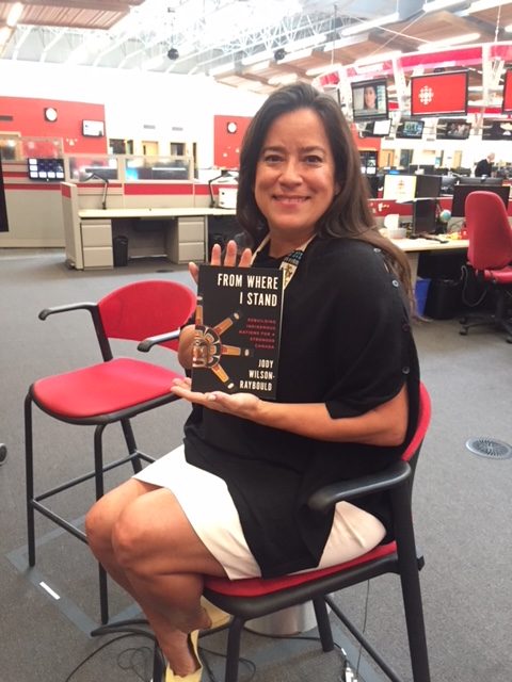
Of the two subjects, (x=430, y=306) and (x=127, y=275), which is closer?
(x=430, y=306)

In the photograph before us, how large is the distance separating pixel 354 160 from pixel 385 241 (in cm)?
17

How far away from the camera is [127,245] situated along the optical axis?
6703mm

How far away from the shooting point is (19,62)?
12375mm

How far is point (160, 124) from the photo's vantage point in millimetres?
13938

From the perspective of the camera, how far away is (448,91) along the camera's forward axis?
22.1ft

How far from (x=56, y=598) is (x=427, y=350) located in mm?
3057

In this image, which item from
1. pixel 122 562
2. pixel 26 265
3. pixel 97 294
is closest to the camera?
pixel 122 562

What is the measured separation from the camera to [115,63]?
47.1 feet

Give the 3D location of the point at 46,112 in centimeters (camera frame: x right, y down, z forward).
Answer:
(-479, -523, 1208)

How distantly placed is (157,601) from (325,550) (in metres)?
0.34

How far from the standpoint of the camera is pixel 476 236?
13.4ft

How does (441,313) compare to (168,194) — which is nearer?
(441,313)

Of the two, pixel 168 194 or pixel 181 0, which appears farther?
pixel 181 0

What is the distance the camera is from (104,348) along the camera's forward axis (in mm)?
1914

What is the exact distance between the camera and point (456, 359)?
3721 millimetres

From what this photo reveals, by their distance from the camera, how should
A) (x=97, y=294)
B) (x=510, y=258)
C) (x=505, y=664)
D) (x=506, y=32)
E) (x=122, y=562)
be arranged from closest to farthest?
(x=122, y=562)
(x=505, y=664)
(x=510, y=258)
(x=97, y=294)
(x=506, y=32)

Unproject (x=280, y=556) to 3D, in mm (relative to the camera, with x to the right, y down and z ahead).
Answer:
(43, 383, 937)

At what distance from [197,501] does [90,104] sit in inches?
545

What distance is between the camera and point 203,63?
14.7 m

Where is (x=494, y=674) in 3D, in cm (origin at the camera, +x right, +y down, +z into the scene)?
(62, 87, 138)

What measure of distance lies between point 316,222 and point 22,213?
726 cm

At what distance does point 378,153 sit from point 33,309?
727 cm
